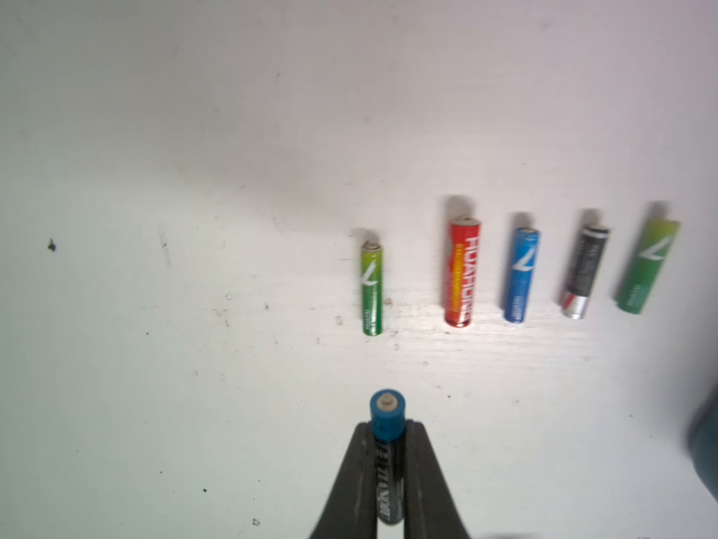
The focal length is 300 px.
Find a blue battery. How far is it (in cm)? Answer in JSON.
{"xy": [526, 238], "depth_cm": 13.2}
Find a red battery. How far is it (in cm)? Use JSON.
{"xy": [463, 225], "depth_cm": 12.6}
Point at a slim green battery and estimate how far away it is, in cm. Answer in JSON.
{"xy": [661, 231], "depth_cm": 13.2}
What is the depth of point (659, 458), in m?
0.195
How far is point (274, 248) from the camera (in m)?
0.142
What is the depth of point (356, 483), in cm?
6.8
